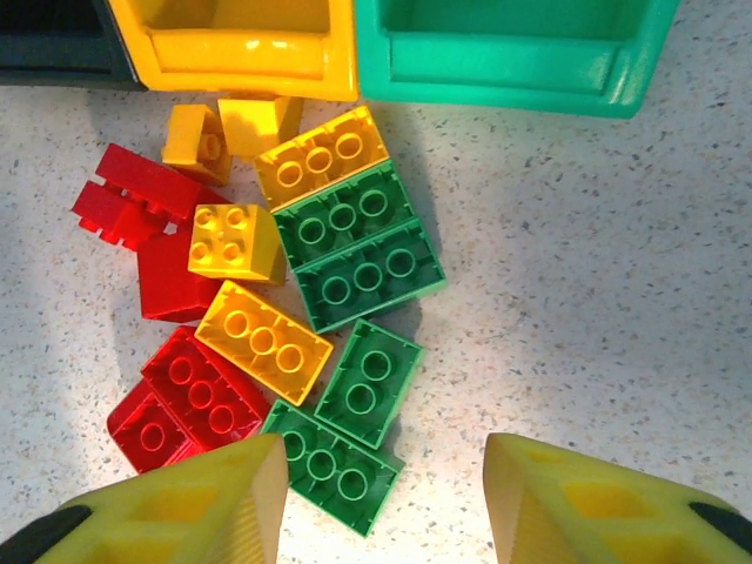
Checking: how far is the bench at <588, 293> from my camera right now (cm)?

About 20.8 cm

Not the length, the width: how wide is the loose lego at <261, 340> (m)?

About 0.033 m

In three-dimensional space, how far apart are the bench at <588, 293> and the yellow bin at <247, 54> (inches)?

About 7.7 in

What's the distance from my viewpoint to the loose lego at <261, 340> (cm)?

About 21.7 cm

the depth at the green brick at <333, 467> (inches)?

About 7.8 in

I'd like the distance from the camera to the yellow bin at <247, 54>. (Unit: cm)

About 21.9 cm

